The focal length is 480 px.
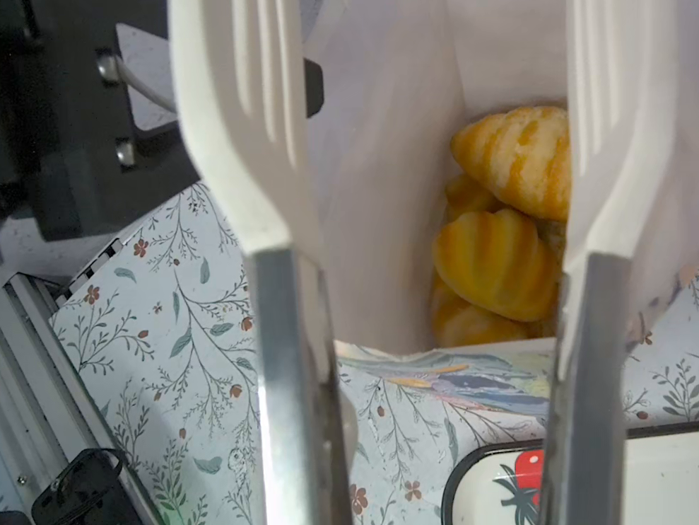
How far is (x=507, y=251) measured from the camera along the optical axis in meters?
0.28

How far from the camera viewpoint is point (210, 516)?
43.2cm

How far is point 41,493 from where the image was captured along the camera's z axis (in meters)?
0.50

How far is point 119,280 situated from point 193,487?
8.46 inches

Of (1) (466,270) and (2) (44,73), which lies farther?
(1) (466,270)

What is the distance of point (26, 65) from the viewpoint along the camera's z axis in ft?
0.43

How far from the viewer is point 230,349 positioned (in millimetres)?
473

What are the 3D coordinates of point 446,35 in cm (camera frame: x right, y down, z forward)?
(5.9, -12.6, 27.2)

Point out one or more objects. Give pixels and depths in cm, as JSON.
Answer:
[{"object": "fake bread", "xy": [492, 264], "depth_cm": 28.2}]

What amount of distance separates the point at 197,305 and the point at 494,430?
0.995ft

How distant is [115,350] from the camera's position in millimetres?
520

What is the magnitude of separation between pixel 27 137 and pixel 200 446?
0.37 meters

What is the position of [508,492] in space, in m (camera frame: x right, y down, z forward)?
(0.120, 0.161, 0.341)

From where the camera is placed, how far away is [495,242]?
28.3cm

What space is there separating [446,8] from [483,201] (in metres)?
0.12

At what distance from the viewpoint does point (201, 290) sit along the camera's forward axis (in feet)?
1.66

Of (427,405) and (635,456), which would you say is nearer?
(635,456)
